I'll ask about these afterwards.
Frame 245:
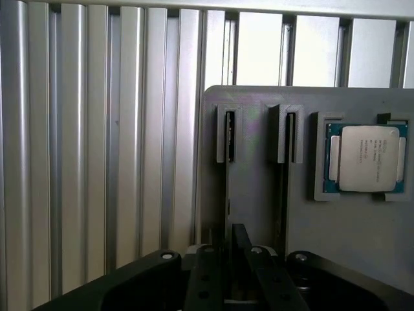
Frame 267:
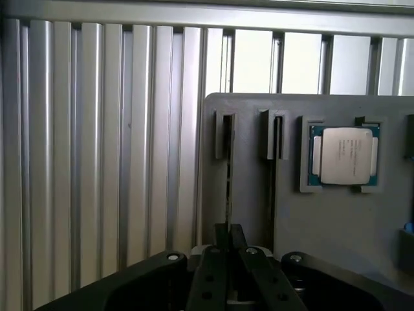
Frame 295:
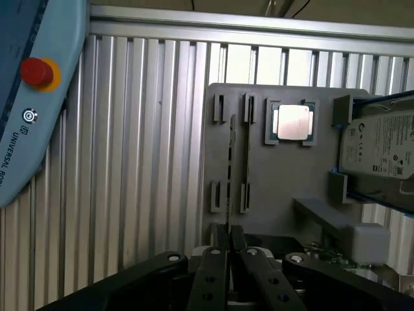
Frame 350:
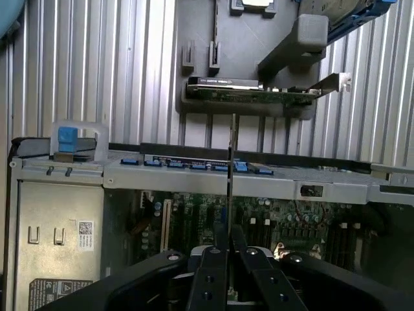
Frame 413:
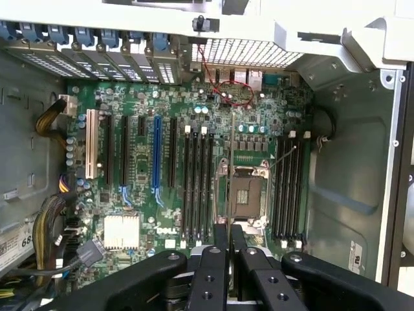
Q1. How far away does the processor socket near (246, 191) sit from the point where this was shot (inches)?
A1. 13.7 inches

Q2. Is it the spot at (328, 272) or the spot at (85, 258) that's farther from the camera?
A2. the spot at (85, 258)

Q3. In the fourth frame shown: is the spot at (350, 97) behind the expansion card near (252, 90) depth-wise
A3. yes

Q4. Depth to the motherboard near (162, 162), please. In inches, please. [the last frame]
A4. 13.2 inches

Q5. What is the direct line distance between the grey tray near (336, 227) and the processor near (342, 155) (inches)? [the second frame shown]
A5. 2.4 inches

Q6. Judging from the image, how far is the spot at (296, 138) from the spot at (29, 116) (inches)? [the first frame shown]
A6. 7.1 inches

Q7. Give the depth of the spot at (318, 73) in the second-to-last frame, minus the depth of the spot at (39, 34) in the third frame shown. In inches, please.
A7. 4.2 inches

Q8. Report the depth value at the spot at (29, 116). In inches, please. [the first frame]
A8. 7.0 inches

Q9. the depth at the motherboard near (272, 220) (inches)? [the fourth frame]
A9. 14.6 inches

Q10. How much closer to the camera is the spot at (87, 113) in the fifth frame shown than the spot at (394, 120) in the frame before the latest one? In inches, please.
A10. 3.3 inches

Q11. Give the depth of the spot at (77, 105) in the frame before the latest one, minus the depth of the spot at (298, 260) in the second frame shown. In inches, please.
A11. 10.1 inches

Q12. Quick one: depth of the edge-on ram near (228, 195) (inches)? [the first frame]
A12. 6.3 inches

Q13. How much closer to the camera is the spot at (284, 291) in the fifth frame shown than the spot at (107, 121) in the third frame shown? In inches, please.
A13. 9.9 inches

